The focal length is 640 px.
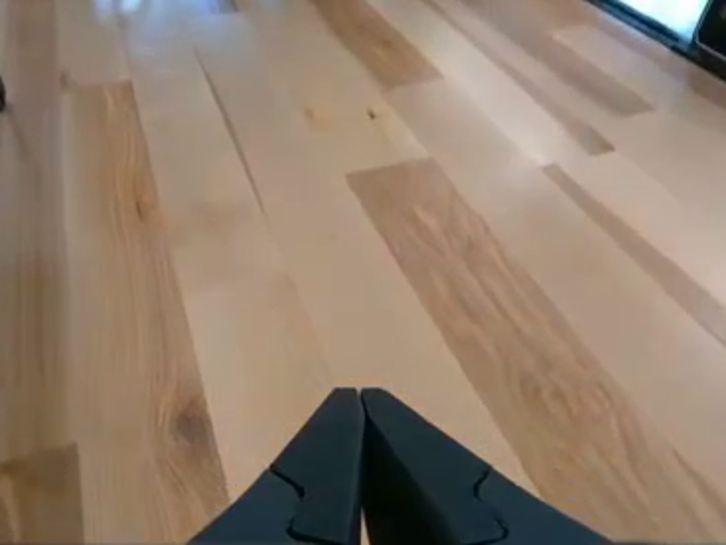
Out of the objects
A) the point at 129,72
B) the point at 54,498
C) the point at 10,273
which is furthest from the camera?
the point at 129,72

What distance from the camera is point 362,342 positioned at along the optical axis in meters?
0.242

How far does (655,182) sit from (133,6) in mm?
402

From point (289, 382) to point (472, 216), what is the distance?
0.124 m

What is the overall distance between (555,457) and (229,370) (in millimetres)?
115

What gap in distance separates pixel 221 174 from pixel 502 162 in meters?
0.142

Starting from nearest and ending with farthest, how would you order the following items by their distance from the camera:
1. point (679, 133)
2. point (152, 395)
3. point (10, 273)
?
point (152, 395)
point (10, 273)
point (679, 133)

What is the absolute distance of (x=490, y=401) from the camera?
0.732 ft

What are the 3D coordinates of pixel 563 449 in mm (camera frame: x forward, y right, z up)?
(210, 64, -57)

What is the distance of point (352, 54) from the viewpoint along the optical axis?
1.416 ft

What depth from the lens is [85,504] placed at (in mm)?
189

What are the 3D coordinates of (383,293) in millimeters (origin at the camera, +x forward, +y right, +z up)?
(263, 8, -9)

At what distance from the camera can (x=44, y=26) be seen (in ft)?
1.551

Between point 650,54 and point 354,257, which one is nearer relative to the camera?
point 354,257

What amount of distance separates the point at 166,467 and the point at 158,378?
38 mm

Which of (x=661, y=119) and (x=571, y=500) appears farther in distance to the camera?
(x=661, y=119)

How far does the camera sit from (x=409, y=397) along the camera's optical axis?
0.734ft

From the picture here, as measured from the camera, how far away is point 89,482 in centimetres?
19.5

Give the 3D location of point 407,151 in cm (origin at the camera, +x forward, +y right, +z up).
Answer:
(34.3, 2.2, 6.3)

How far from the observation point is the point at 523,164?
33.3 cm

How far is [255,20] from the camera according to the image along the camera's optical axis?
47.7cm

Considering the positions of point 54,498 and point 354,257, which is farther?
point 354,257

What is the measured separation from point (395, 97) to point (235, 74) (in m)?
0.106
